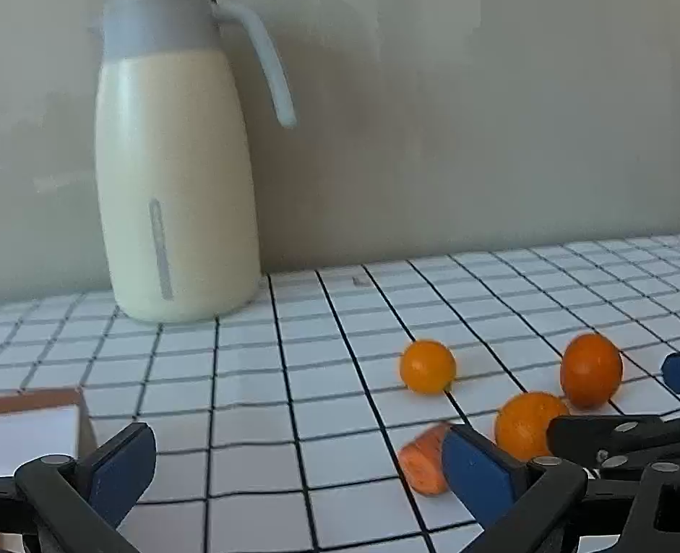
**depth check: the spot at pixel (405, 77) vs the spot at pixel (186, 179), which is farther
Tell me briefly.**
Probably the spot at pixel (405, 77).

**Estimate the distance between the camera and the spot at pixel (340, 431). Report lengths in millimetres. Tell me briefly.**
That's 290 millimetres.

**What's the distance from my viewpoint to the spot at pixel (337, 235) in millimetres? Tell me briefly.**
The camera is 554 millimetres from the spot at pixel (337, 235).

